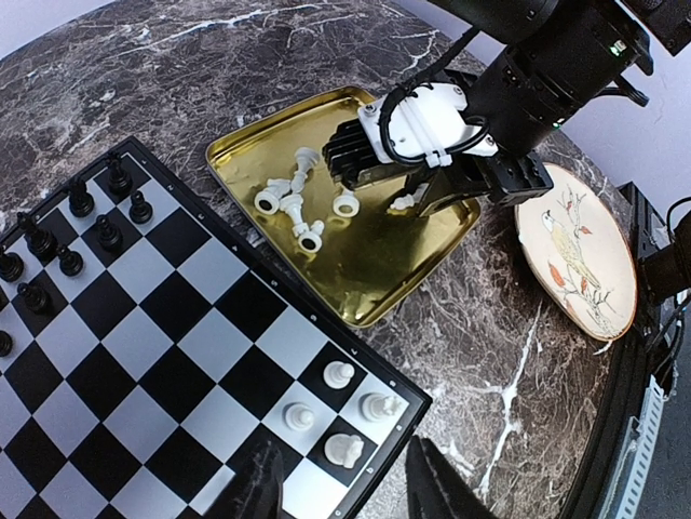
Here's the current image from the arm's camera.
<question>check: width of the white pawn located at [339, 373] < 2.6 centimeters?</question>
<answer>yes</answer>
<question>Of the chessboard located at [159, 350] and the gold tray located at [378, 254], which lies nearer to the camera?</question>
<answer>the chessboard</answer>
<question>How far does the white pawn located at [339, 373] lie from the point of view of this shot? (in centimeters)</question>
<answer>19.2 centimeters</answer>
